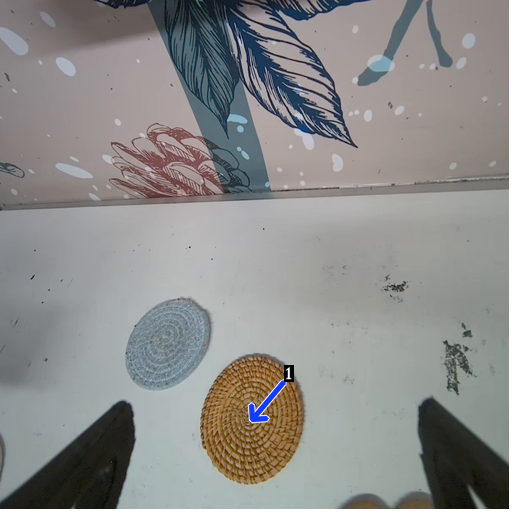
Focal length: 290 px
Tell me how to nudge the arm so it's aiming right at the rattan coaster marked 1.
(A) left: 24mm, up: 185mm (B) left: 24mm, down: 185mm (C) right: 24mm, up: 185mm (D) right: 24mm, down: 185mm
(B) left: 24mm, down: 185mm

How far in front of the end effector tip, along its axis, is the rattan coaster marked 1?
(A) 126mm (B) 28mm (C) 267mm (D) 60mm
(A) 126mm

